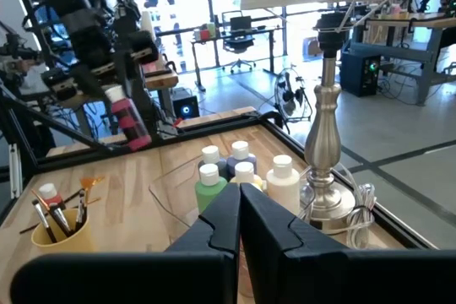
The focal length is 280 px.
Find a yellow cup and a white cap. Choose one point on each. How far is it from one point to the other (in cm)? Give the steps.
Yellow cup: pixel (78, 243), depth ≈ 40.6 cm
White cap: pixel (209, 172), depth ≈ 39.2 cm
Gap across the image ≈ 22.2 cm
Depth gap = 40.6 − 39.2 = 1.4 cm
Total distance = √(gap across the image² + depth gap²) = √(22.2² + 1.4²) = 22.2 cm
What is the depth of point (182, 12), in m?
3.433
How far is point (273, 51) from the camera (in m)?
4.397
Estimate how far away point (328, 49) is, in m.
0.376
